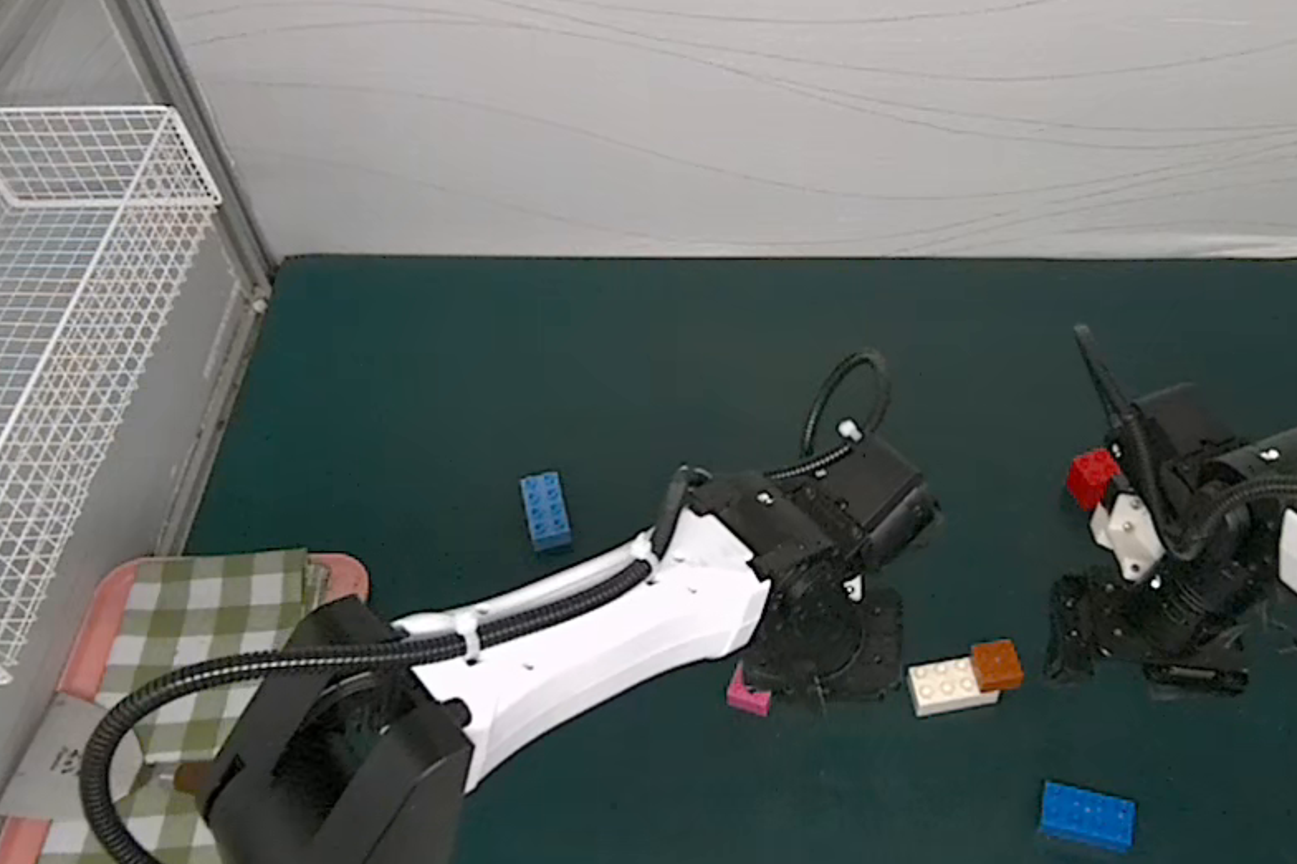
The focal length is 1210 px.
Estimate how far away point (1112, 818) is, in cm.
86.1
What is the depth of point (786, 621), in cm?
62.4
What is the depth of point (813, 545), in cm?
61.4
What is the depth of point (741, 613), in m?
0.59
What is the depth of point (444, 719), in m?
0.46
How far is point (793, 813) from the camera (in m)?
0.89
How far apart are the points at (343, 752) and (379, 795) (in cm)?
6.2
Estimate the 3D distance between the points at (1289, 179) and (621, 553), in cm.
90.1
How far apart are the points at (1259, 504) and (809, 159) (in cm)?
68.1
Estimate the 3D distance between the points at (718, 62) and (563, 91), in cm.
14.7
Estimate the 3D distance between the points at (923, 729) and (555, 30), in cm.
67.1
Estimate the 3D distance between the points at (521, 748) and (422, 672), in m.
0.07
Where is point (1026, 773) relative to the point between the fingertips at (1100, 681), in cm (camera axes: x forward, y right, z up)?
5.3, -4.2, -8.2
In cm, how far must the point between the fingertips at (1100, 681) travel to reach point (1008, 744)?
11.0
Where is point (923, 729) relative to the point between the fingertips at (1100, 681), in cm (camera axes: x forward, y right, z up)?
7.3, -11.6, -5.5
